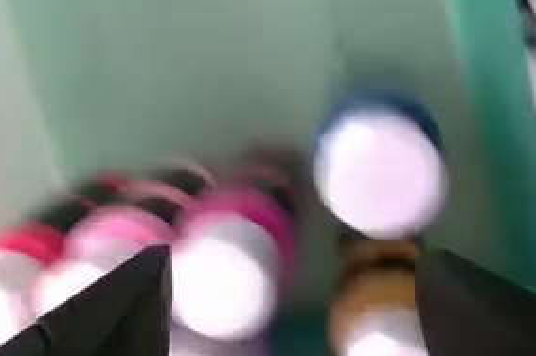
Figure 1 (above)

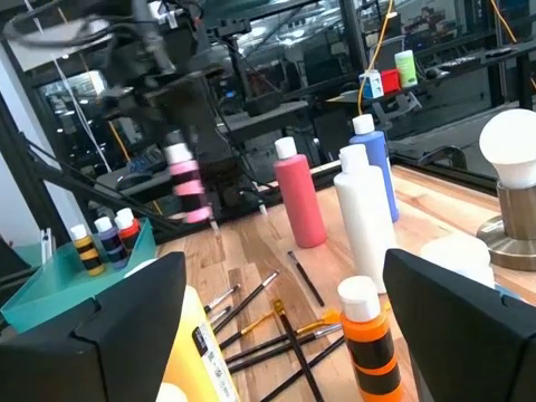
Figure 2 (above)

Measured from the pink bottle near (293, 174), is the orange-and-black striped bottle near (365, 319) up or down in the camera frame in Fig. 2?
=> down
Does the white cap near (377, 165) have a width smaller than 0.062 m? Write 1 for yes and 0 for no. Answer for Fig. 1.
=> 1
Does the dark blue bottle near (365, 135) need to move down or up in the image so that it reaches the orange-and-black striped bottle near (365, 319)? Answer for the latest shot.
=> down
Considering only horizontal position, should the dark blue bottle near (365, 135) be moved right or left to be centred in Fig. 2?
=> left
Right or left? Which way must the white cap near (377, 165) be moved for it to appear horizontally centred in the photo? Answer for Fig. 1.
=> left
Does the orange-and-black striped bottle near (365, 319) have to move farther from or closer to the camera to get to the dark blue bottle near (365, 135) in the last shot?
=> farther
